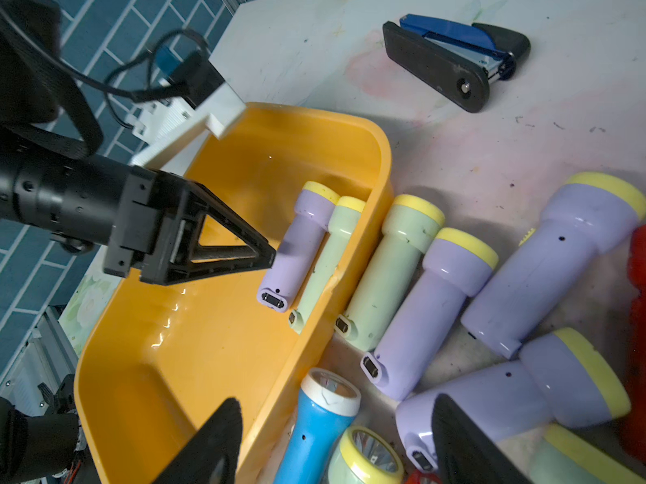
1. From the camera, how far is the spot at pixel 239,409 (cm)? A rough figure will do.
Roughly 9 cm.
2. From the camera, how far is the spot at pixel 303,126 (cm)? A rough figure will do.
Roughly 29 cm.
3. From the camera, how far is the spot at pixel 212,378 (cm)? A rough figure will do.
Roughly 30 cm.
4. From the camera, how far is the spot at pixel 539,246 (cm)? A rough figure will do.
Roughly 17 cm.
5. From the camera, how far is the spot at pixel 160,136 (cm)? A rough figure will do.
Roughly 19 cm.
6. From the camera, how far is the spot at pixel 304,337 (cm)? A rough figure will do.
Roughly 19 cm.
